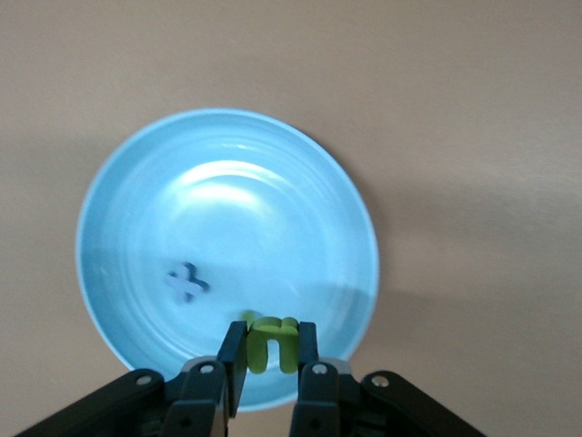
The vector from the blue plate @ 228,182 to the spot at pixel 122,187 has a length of 0.072 metres.
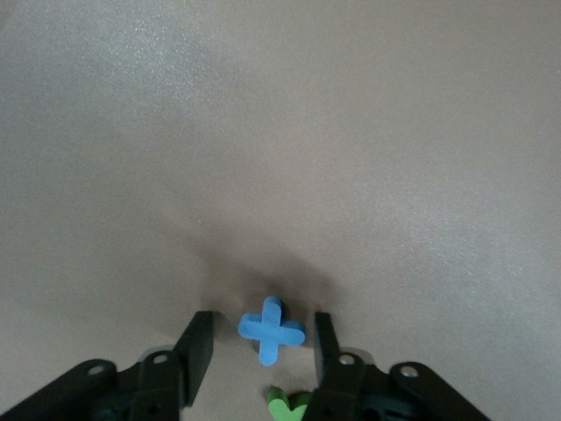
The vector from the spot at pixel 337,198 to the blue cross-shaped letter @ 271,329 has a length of 0.064 metres.
